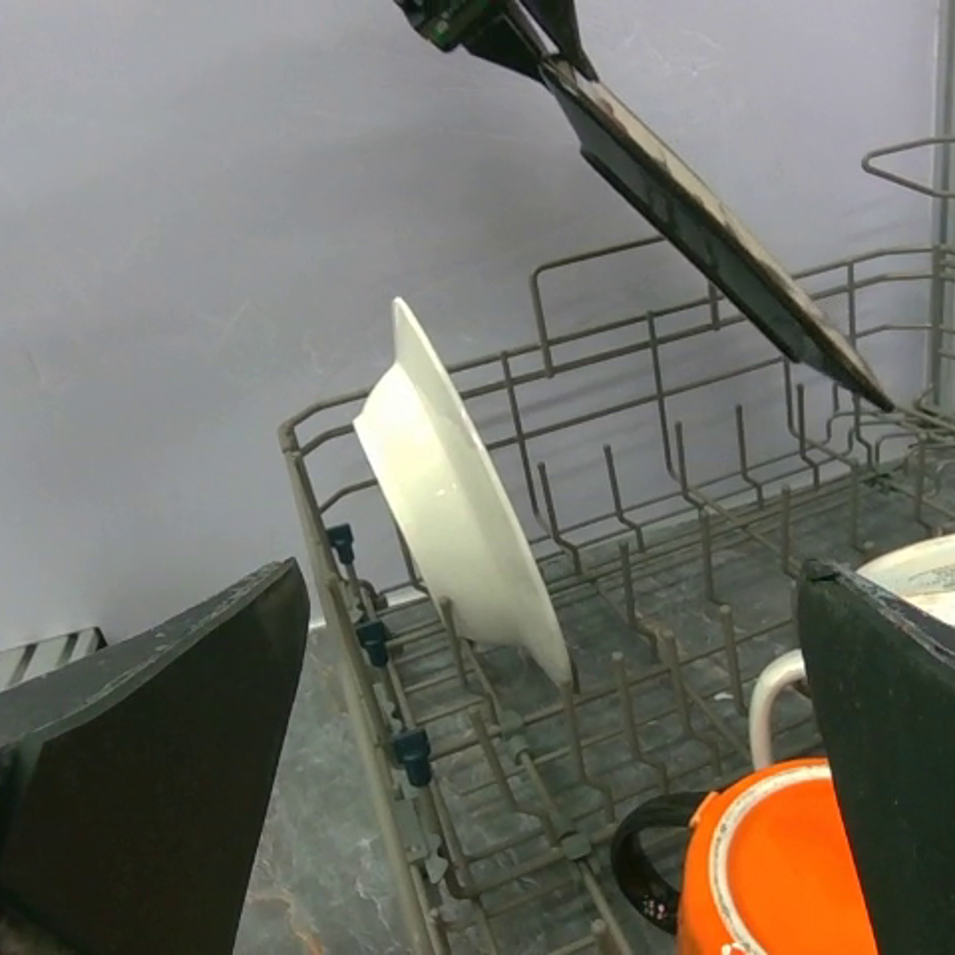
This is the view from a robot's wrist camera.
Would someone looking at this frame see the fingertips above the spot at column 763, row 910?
yes
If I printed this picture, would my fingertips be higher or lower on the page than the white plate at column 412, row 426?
lower
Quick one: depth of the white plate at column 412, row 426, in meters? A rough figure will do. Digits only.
0.36
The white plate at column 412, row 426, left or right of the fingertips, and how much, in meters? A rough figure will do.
0.06 to the left
